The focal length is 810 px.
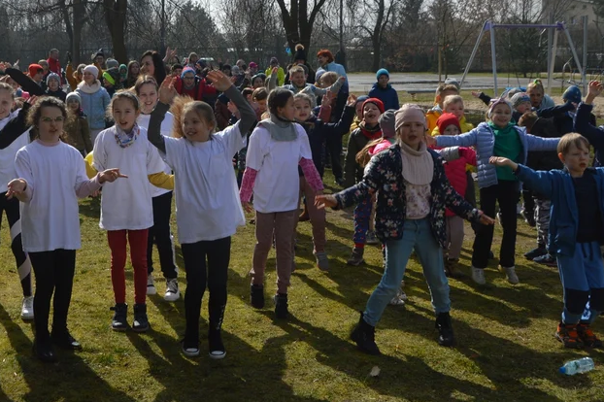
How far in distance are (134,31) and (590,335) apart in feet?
65.2

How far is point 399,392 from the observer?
17.9 ft

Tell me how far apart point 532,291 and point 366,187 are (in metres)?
2.87

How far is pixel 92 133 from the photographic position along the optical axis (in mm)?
11428

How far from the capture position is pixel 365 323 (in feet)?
20.2

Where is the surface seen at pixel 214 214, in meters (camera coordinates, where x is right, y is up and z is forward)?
(-0.62, -0.09, 5.63)

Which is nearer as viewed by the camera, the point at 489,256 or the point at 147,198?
the point at 147,198

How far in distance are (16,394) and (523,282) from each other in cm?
517

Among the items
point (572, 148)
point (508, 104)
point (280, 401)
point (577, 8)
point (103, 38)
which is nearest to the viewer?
point (280, 401)

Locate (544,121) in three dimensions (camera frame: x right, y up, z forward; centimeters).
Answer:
(278, 92, 966)

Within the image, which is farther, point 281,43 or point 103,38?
point 281,43

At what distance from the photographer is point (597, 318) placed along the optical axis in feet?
23.5

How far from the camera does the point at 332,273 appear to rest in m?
8.45

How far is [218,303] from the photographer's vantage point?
230 inches

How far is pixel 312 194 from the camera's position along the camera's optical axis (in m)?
7.09

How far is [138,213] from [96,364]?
1141 millimetres

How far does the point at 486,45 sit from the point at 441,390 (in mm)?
45072

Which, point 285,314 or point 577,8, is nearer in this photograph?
point 285,314

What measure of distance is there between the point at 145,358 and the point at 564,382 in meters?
2.89

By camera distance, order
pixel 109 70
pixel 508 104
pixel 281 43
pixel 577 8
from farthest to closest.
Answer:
1. pixel 577 8
2. pixel 281 43
3. pixel 109 70
4. pixel 508 104

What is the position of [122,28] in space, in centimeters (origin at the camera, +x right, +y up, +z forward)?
(-508, 490, 2237)

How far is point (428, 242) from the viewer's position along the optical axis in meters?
5.96

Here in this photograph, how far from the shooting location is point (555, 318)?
720cm
